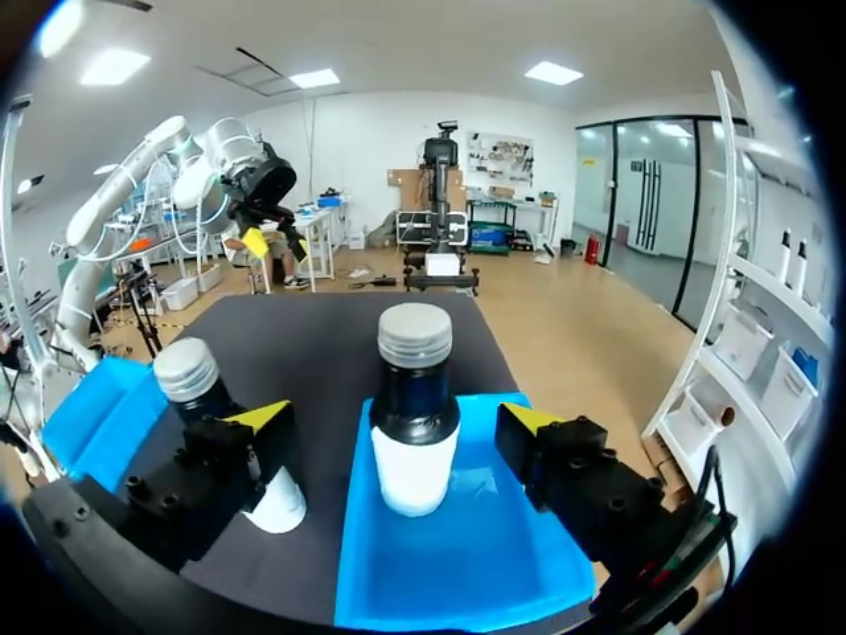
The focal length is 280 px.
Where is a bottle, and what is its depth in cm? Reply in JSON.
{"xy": [415, 406], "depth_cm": 15.3}
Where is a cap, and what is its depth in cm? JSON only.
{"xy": [415, 330], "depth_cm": 14.1}
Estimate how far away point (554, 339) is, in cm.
184.4
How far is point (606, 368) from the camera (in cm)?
149.5
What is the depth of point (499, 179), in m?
3.880
